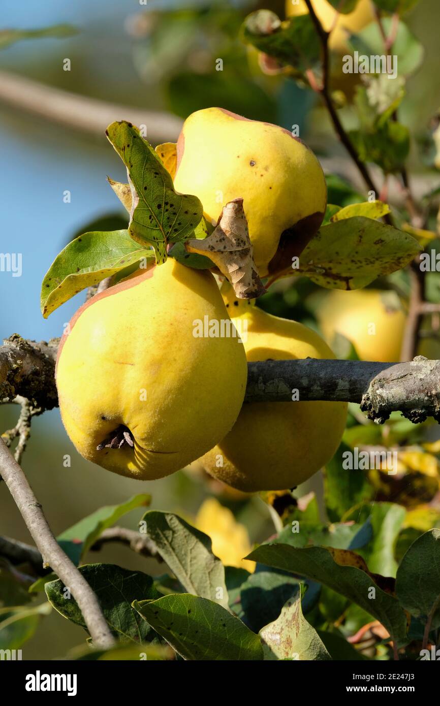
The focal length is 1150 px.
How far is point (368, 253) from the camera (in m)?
0.508
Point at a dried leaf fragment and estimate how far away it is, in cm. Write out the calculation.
Position in the image: (231, 251)
Opposite edges: (223, 206), (248, 298)
Apparent size = sqrt((248 - 223)**2 + (298 - 206)**2) = 95 px
True size ~ 3.7 cm
Distance = focal length * true size / apparent size = 1150 * 3.7 / 95 = 44.8 cm
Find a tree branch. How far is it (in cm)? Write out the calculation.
Position in the image: (128, 541)
Opposite edges: (99, 535), (157, 548)
Apparent size = sqrt((157 - 99)**2 + (548 - 535)**2) = 59 px
True size ~ 3.3 cm
Distance = focal length * true size / apparent size = 1150 * 3.3 / 59 = 64.3 cm
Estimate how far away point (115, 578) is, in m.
0.489
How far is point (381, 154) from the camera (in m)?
0.699
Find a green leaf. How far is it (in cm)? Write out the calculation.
Position in the image: (338, 581)
Opposite edges: (262, 544), (405, 620)
Apparent size = sqrt((405 - 262)**2 + (620 - 544)**2) = 162 px
True size ~ 6.8 cm
Distance = focal length * true size / apparent size = 1150 * 6.8 / 162 = 48.3 cm
